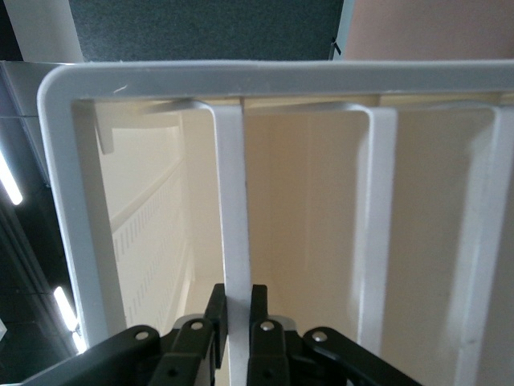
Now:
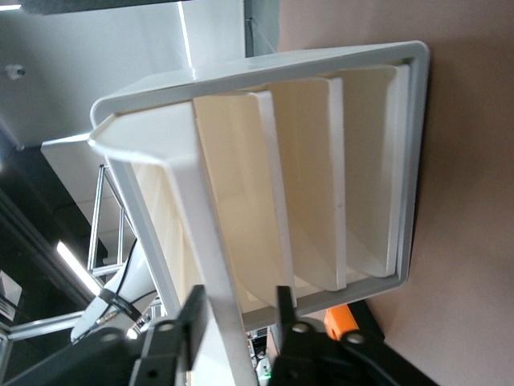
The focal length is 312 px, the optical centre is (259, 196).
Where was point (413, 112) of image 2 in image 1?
out of view
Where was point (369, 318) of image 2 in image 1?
out of view
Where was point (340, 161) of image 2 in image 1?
[488, 260]
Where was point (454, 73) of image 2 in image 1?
out of view
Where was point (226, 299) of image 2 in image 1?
moved
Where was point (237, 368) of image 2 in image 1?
moved
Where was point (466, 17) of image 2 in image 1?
out of view
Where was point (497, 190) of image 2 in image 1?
out of view
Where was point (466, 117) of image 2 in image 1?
out of view
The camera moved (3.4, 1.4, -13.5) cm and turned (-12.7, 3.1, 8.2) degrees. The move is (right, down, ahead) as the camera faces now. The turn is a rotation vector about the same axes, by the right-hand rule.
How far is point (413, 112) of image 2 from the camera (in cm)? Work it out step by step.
Match in image 1: out of view, so can't triangulate
Estimated depth ~ 29.6 cm
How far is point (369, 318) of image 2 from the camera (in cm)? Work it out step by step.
Match in image 1: out of view, so can't triangulate
Estimated depth ~ 50.4 cm
